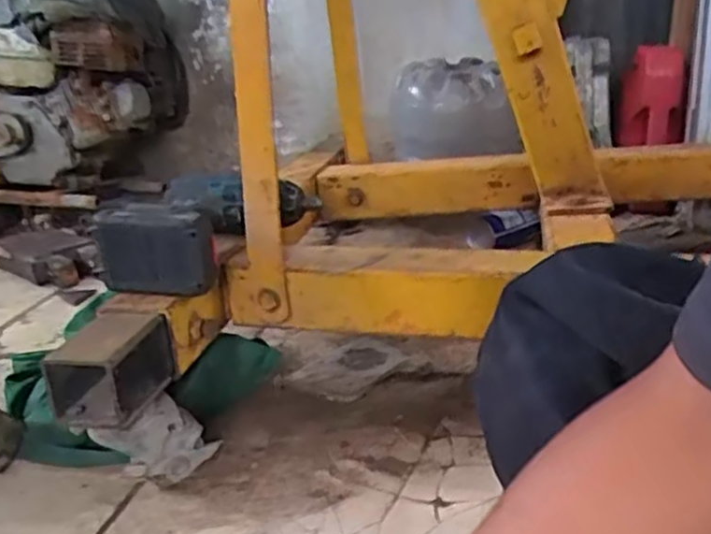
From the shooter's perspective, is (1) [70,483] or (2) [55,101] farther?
(2) [55,101]

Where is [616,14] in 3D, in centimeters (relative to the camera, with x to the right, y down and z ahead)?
(52.7, -50.9, 152.0)

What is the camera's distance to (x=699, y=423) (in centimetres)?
30.8

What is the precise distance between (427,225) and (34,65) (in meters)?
0.765

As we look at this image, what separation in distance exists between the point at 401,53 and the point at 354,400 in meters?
0.895

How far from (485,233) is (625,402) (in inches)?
35.41

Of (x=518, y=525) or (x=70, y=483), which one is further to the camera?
(x=70, y=483)

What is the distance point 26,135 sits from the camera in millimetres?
1425

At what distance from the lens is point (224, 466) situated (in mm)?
733

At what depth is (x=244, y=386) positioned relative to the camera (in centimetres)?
81.4

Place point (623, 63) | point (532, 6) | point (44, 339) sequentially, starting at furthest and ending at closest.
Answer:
point (623, 63) → point (44, 339) → point (532, 6)

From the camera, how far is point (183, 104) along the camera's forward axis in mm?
1636

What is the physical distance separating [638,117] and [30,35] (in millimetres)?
1071

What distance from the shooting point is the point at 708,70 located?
115.0cm

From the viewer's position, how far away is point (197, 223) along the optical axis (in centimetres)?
67.1

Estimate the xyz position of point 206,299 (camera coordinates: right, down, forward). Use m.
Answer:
(-0.143, 0.032, 0.722)

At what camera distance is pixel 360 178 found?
1.144 metres

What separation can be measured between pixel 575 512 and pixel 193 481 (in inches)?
18.84

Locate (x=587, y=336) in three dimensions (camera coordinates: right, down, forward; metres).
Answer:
(0.131, 0.039, 0.419)

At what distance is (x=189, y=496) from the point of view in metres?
0.692

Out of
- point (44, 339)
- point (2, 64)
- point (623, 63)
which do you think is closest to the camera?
point (44, 339)

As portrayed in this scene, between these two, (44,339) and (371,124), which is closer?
(44,339)

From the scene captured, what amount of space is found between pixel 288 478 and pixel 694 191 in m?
0.756
